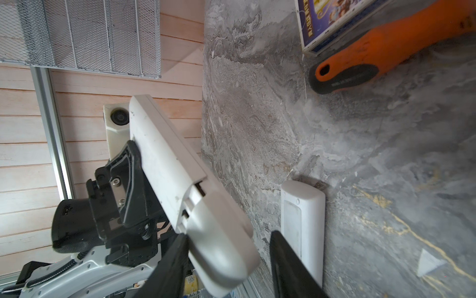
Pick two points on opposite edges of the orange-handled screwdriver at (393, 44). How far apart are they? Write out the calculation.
Real size ≈ 2.3 cm
Endpoints: (384, 24), (401, 61)
Apparent size = √((401 - 384)² + (61 - 24)²) = 41 px
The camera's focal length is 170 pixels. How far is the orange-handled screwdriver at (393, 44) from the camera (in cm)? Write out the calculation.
Distance = focal length × real size / apparent size = 170 × 2.3 / 41 = 9.5 cm
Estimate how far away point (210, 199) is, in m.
0.082
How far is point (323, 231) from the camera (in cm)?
16.5
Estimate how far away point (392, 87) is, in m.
0.116
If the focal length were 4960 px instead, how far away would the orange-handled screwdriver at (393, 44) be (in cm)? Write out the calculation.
Distance = focal length × real size / apparent size = 4960 × 2.3 / 41 = 278.2 cm
